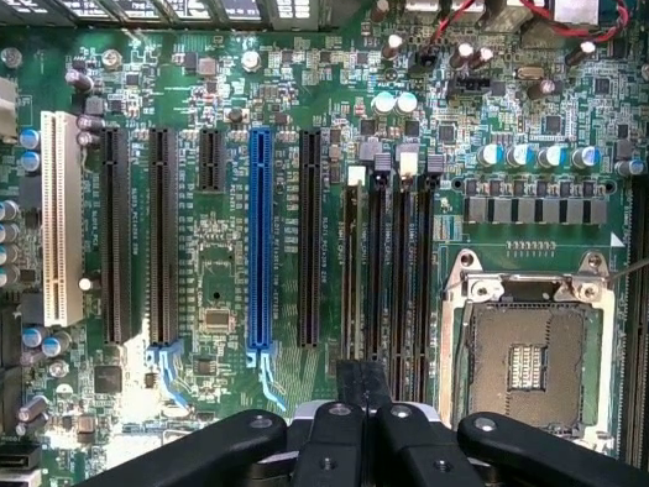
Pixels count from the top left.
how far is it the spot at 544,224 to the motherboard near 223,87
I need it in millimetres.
Measured in 3D, the distance from the spot at 544,224 to the motherboard near 223,87 is 151 millimetres.
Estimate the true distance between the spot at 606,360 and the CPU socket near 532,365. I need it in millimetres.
The spot at 606,360 and the CPU socket near 532,365 sit about 34 millimetres from each other.
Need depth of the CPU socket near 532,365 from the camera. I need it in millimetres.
Relative to the camera, the CPU socket near 532,365 sits at a depth of 215 millimetres.
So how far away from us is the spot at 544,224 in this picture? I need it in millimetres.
The estimated depth of the spot at 544,224 from the camera is 213 millimetres.
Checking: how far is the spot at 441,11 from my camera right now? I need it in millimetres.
The depth of the spot at 441,11 is 201 millimetres.
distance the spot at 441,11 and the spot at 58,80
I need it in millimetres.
As the crow flies, the spot at 441,11 to the spot at 58,80 is 165 millimetres.
